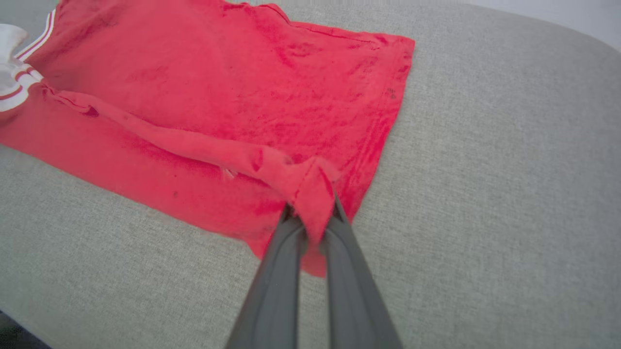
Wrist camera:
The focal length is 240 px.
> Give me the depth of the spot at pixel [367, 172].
0.185m
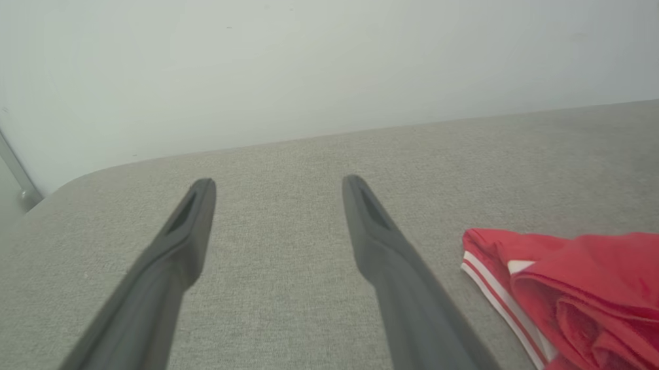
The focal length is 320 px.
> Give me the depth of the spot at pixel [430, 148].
0.410m
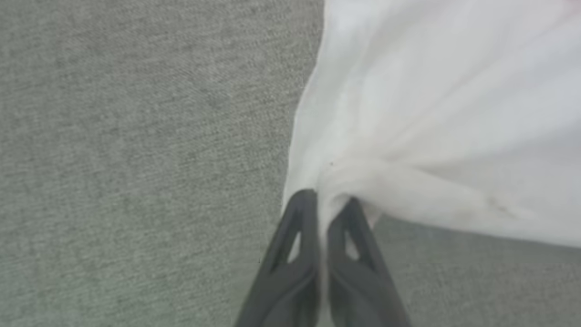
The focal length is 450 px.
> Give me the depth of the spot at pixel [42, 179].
0.147m
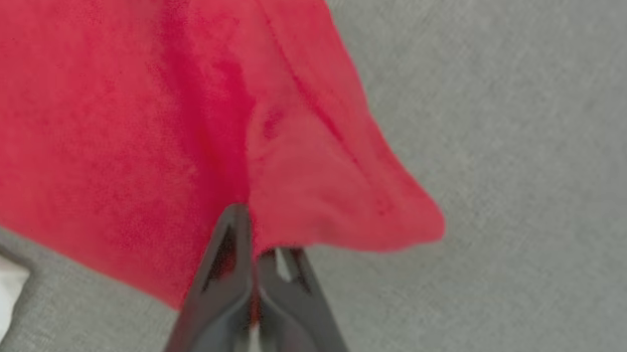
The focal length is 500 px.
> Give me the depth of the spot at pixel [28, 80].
0.176m
